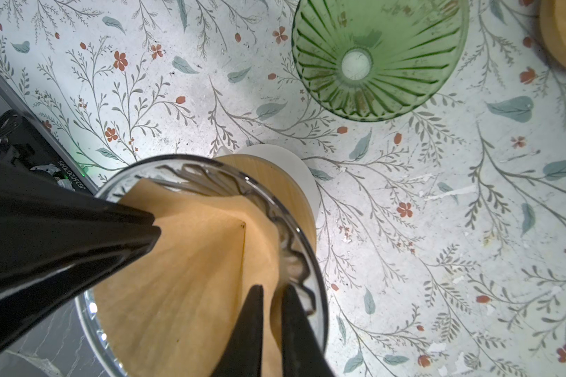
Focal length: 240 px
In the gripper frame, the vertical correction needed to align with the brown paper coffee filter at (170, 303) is 0.026 m down.
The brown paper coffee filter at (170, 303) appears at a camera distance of 0.120 m.
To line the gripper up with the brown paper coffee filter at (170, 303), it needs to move 0.051 m to the left.
